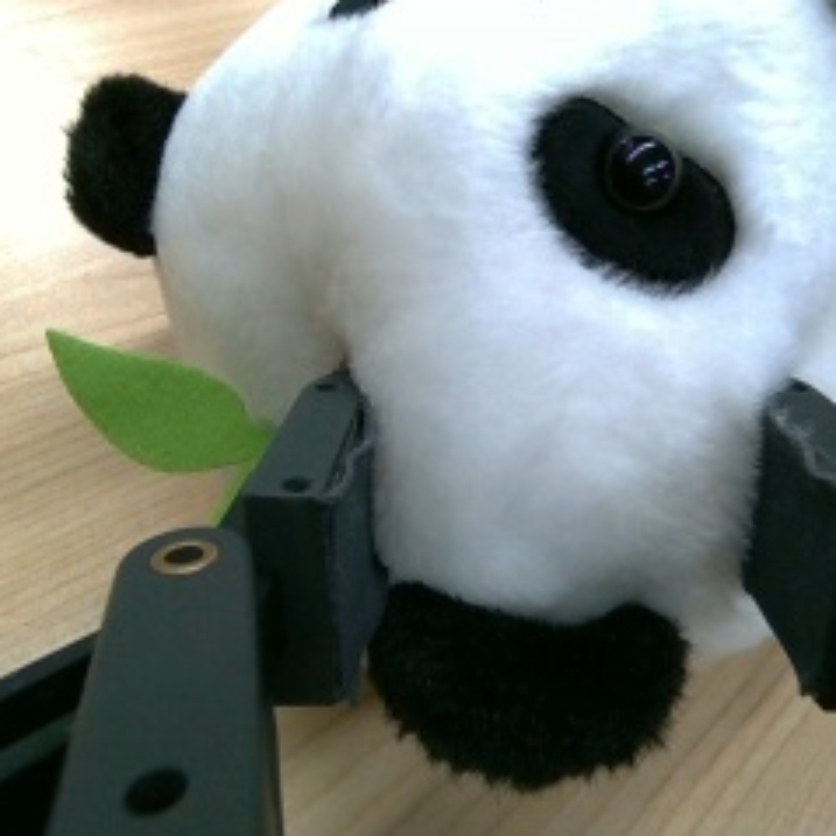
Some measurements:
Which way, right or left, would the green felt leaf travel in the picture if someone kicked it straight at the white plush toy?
right
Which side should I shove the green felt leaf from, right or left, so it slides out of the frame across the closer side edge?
right
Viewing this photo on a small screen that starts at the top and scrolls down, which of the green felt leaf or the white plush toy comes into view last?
the green felt leaf
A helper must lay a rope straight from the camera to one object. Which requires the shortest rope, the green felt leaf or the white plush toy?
the white plush toy
